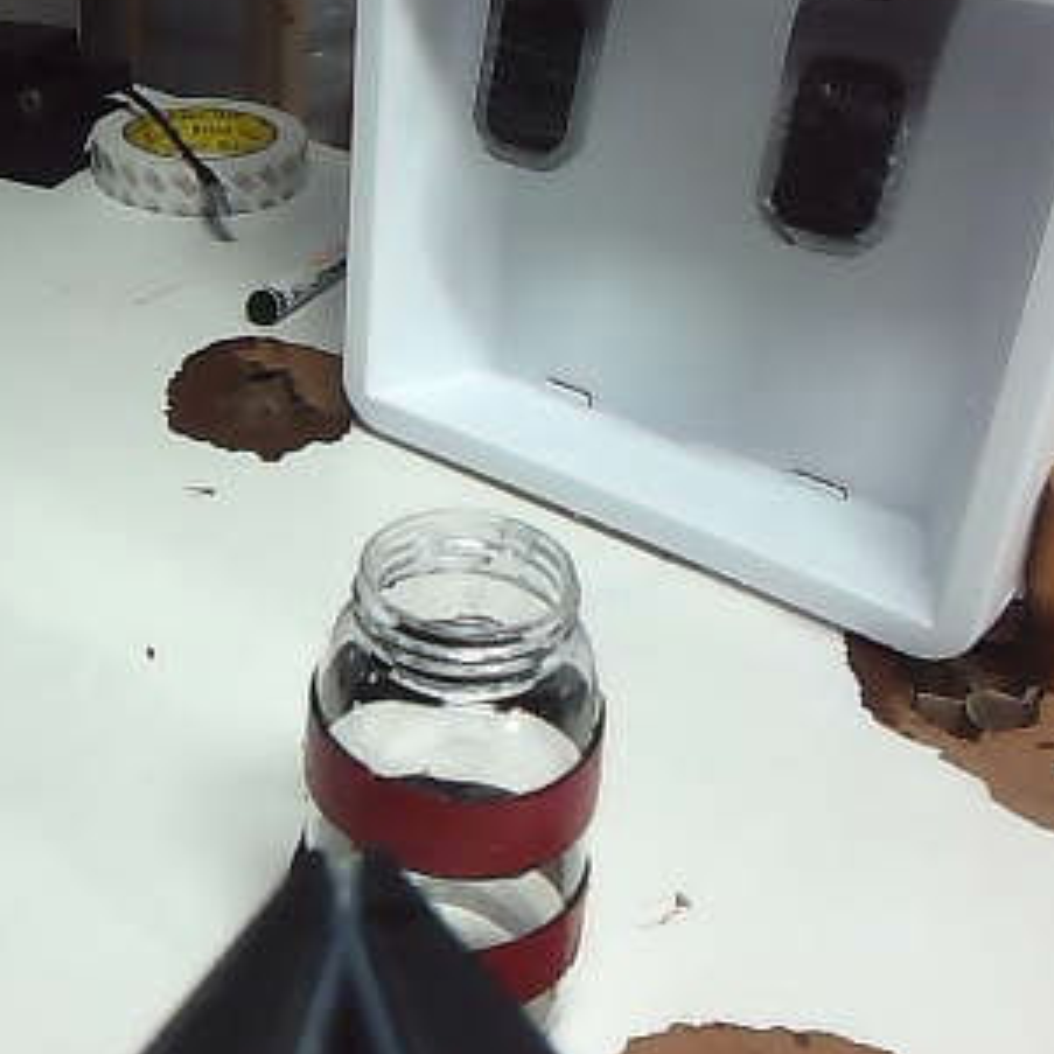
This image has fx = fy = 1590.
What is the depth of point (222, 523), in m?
0.576
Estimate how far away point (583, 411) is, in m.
0.613
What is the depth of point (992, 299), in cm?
48.3
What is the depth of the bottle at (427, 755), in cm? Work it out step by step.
Actual span ≈ 6.1 cm
Opposite edges: (305, 741), (597, 775)
Span in the image = √((597 - 305)² + (775 - 741)²) = 294 px
Distance = focal length × actual span / span in the image = 1590 × 6.1 / 294 = 33.0 cm
